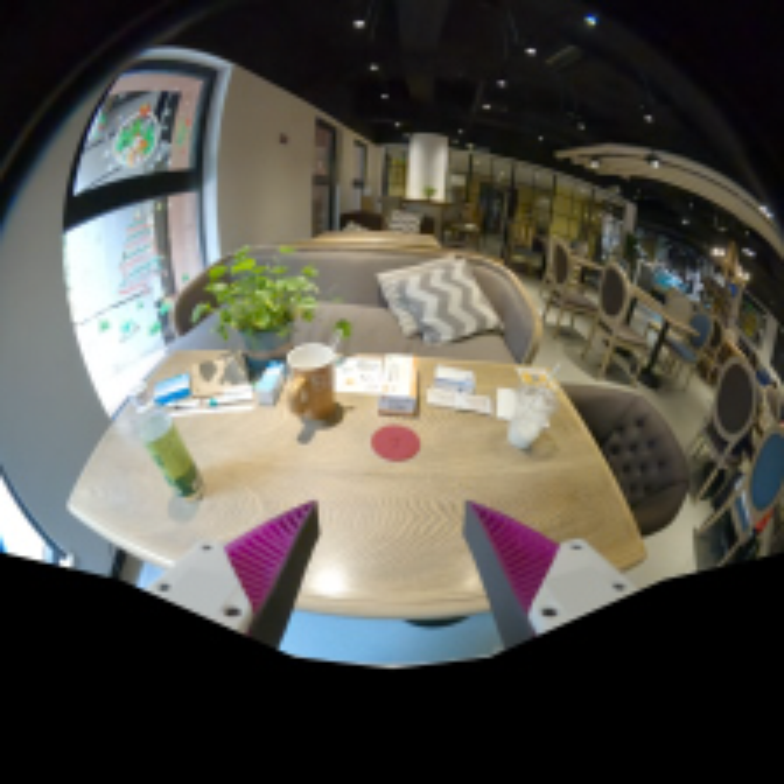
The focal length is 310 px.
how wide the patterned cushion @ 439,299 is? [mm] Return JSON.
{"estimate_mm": 449}

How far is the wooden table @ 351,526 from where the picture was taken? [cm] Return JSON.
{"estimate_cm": 41.6}

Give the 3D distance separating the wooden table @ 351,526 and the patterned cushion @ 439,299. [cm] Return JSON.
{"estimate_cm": 117.6}

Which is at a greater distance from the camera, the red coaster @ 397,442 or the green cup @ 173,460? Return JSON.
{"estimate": "red coaster"}

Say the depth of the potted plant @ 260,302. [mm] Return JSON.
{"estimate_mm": 601}

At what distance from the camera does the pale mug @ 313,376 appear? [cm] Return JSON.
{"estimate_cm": 52.5}

